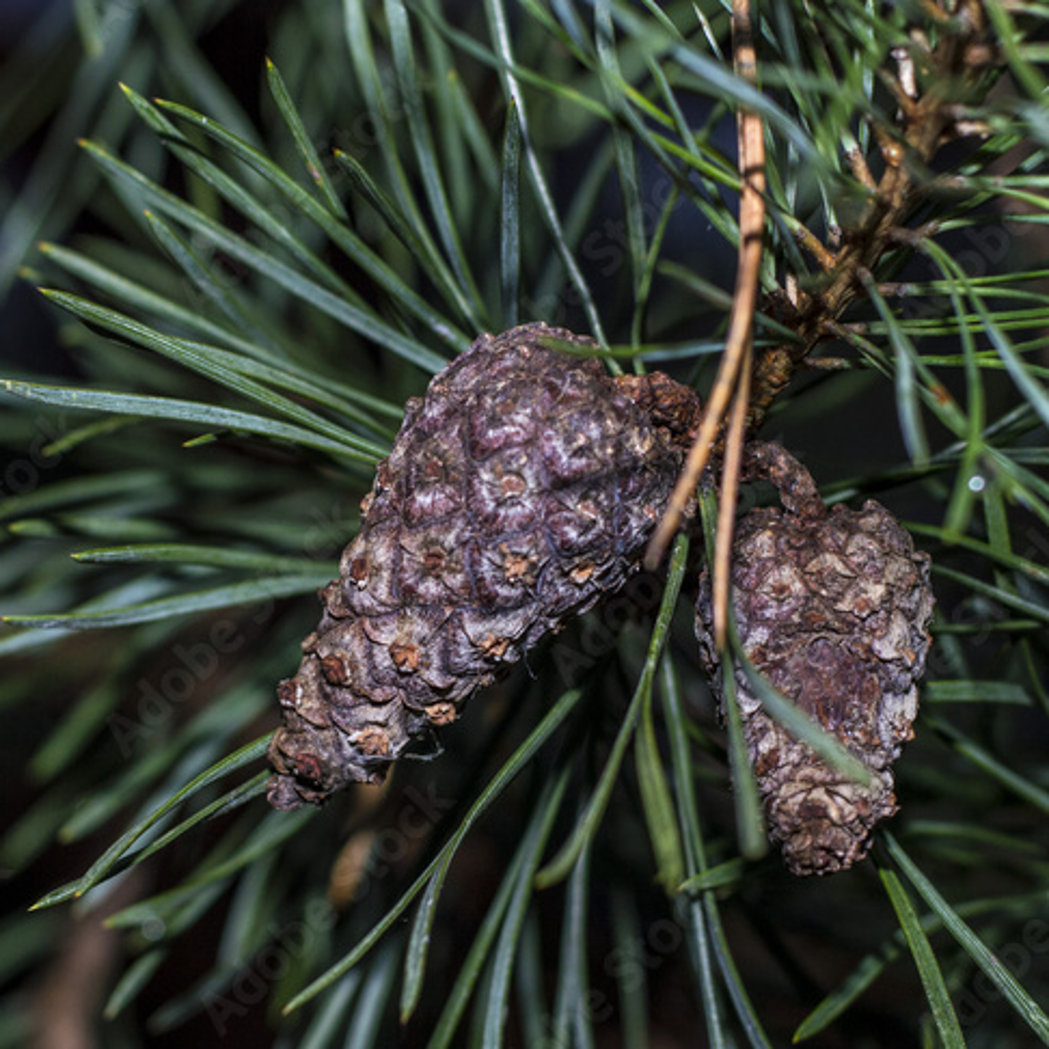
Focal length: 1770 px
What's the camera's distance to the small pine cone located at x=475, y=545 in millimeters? 135
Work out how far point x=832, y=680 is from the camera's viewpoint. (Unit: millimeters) 136
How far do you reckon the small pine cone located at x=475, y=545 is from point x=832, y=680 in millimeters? 29
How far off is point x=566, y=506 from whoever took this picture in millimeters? 135
